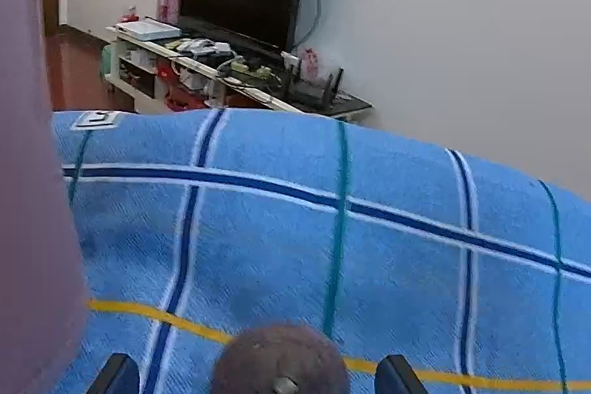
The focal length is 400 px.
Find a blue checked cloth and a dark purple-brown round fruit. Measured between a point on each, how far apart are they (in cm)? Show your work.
Blue checked cloth: at (475, 269), depth ≈ 19.9 cm
Dark purple-brown round fruit: at (281, 386), depth ≈ 10.8 cm
Offset across the image ≈ 12.0 cm
Depth offset = 19.9 − 10.8 = 9.1 cm
Straight-line distance = √(offset across the image² + depth offset²) = √(12.0² + 9.1²) = 15.1 cm
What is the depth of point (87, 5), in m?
2.828
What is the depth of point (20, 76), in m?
0.099
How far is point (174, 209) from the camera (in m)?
0.203
